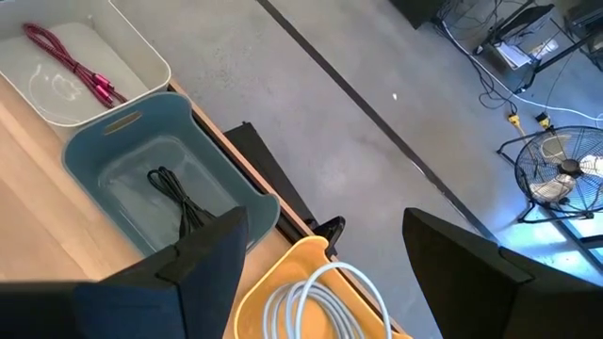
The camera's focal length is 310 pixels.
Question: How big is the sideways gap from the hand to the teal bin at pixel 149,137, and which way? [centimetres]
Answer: left by 20.3

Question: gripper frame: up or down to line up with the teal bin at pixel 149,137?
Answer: down

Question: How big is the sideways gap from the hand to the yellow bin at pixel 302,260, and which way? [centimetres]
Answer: left by 0.8

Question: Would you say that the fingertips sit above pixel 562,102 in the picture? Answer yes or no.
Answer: no

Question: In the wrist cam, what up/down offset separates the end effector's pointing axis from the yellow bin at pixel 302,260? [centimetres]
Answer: down by 19.7

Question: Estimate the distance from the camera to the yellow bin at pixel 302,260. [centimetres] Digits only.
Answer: 39.8

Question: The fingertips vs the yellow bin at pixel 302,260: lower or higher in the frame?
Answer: higher

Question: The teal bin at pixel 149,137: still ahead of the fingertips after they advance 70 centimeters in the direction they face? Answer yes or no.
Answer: no

